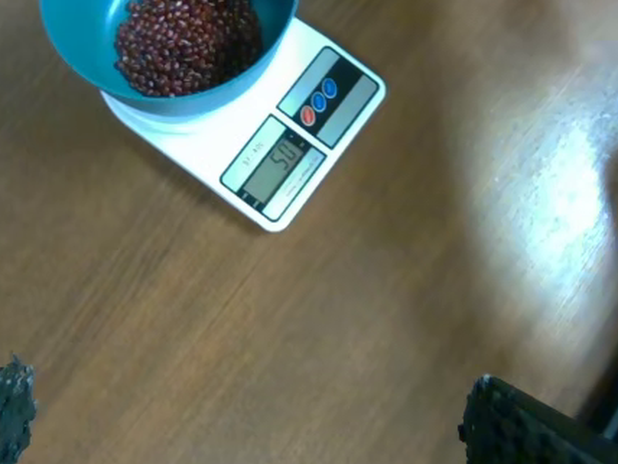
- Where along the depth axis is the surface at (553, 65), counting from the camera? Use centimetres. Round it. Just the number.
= 41
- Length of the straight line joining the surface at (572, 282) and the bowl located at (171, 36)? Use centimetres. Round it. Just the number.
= 36
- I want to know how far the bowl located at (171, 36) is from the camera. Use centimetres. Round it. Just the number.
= 34
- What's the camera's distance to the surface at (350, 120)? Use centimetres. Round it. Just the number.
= 37
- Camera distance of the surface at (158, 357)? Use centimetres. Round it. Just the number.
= 34
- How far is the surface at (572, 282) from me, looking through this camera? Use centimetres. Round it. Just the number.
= 38
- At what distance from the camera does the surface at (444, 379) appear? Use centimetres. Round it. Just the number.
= 36
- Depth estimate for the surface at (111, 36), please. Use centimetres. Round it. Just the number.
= 34
